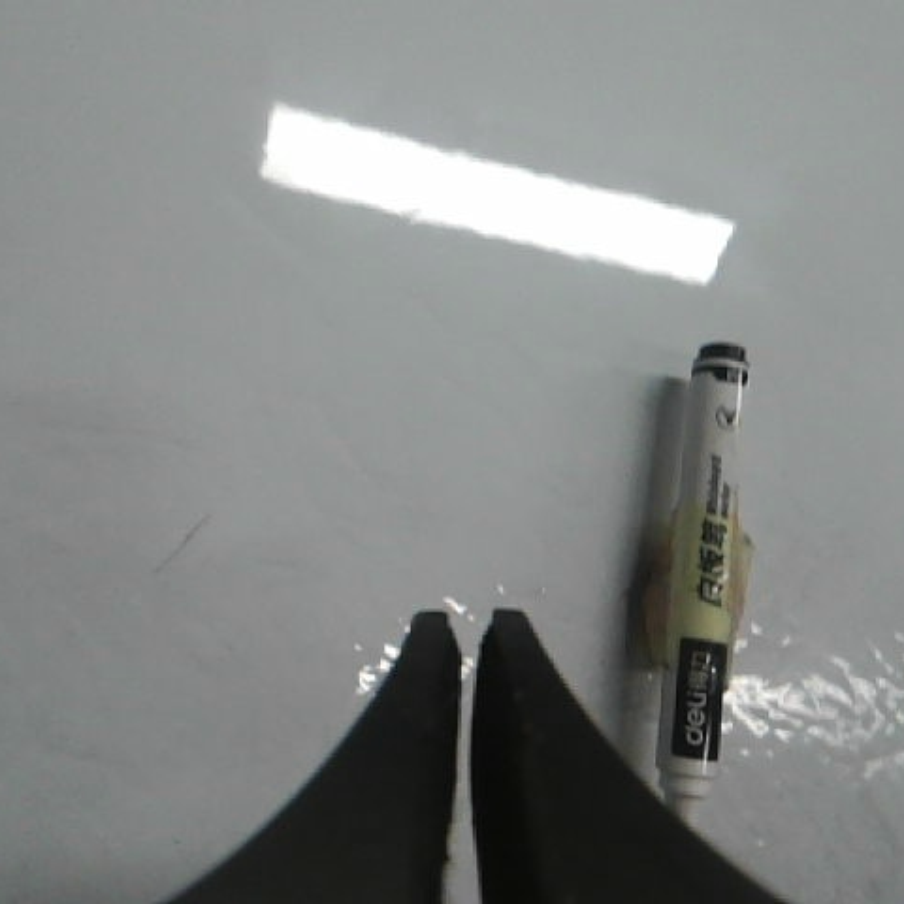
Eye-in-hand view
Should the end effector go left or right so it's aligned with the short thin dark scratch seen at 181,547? Hmm, left.
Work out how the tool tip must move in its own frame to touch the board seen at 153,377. Should be 71 millimetres to the left, 5 millimetres up and 106 millimetres forward.
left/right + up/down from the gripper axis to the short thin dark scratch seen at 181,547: The alignment correction needed for the short thin dark scratch seen at 181,547 in the gripper frame is 64 millimetres to the left and 30 millimetres down.
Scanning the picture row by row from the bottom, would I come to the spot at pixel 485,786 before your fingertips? Yes.
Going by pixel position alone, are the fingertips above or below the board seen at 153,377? The fingertips appear below the board seen at 153,377 in the camera image.
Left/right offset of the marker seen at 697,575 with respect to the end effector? Maybe 60 millimetres to the right.
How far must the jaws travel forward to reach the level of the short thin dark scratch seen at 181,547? The short thin dark scratch seen at 181,547 is 89 millimetres ahead.
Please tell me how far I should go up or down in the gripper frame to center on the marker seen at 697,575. In the end effector's frame, the vertical correction needed to align with the marker seen at 697,575 is 51 millimetres down.
